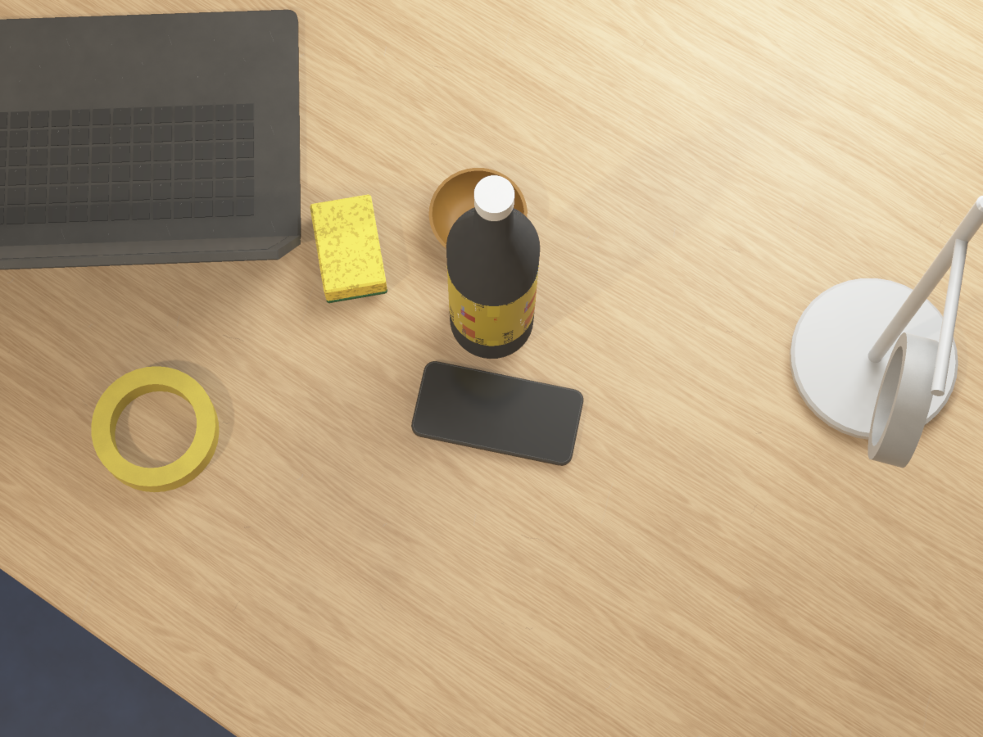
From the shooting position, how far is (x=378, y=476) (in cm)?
159.3

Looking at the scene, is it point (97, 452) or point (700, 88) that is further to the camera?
point (700, 88)

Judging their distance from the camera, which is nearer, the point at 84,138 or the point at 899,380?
the point at 899,380

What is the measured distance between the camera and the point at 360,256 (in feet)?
5.305

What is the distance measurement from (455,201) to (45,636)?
97.9 centimetres

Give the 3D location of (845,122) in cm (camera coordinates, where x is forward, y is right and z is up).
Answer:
(169.2, 33.2, 23.1)

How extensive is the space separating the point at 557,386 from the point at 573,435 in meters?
0.048

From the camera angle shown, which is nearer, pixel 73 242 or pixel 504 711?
pixel 504 711

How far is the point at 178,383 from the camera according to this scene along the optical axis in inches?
62.65

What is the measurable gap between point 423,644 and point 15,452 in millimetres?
400

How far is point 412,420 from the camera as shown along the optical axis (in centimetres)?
160.1

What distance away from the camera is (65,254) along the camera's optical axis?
1.468m

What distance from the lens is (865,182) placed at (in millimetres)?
1675

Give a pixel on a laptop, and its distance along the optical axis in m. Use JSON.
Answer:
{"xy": [149, 139], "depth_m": 1.669}

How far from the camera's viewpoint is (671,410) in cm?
161.2

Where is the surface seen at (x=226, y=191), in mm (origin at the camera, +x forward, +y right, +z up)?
(1655, -243, 162)

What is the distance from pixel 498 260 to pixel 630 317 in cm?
25.2

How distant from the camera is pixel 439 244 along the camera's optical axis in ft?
5.431
